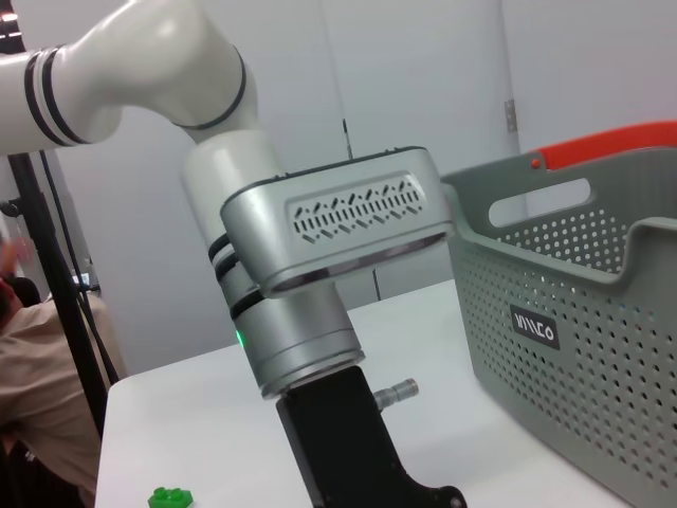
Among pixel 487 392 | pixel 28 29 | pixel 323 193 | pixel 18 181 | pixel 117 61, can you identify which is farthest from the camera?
pixel 18 181

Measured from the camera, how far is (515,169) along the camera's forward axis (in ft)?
2.030

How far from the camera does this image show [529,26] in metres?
0.856

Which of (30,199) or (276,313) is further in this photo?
(30,199)

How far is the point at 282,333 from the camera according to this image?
0.347 metres

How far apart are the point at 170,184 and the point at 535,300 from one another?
63.3 centimetres

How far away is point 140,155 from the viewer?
2.988ft

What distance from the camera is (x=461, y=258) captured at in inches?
21.25

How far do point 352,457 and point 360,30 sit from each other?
0.709 m

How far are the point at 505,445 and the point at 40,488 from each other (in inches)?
49.25

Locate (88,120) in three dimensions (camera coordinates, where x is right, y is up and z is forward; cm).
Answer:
(-16.9, 9.1, 42.7)

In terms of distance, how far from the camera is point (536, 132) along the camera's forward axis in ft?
2.948

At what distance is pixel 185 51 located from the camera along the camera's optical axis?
37.8 centimetres

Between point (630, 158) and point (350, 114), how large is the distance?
423 mm

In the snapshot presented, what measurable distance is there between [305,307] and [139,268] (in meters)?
0.656

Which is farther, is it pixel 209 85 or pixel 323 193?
pixel 209 85

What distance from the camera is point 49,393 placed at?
1.324 metres

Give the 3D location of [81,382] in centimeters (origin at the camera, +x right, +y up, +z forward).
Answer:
(-47.9, -22.9, 118.2)

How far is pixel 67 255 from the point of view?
120.6 centimetres

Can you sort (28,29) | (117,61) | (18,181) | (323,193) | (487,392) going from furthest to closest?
(18,181) > (28,29) > (487,392) > (117,61) > (323,193)

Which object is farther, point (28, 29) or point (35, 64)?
point (28, 29)

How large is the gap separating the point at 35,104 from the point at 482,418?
1.372 feet

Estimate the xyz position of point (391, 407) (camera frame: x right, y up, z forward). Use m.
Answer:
(0.044, -0.141, 0.599)
